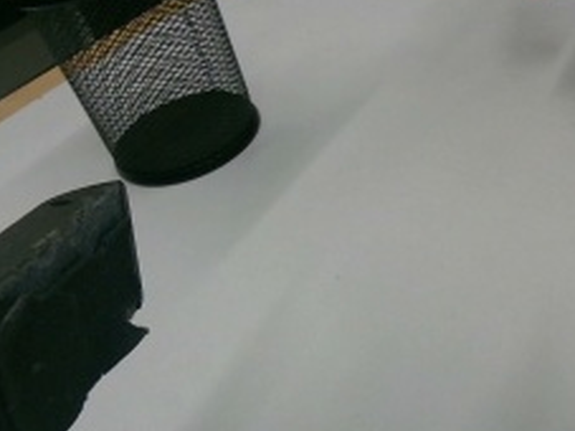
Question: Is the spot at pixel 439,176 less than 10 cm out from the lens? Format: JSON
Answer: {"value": false}

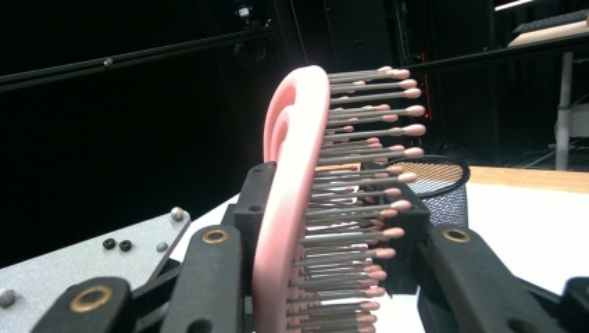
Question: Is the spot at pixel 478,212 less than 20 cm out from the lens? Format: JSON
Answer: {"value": false}

